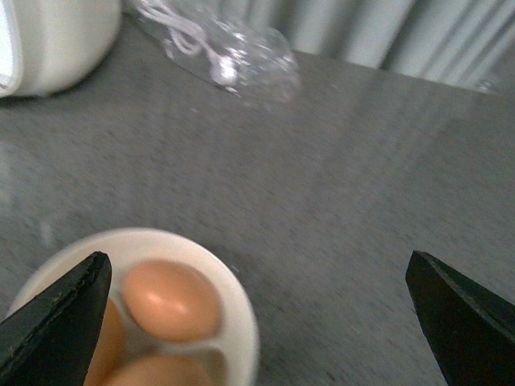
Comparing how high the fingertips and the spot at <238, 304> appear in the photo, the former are higher.
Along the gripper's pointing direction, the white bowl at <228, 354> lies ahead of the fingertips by 4.4 cm.
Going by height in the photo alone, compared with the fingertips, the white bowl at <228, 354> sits lower.
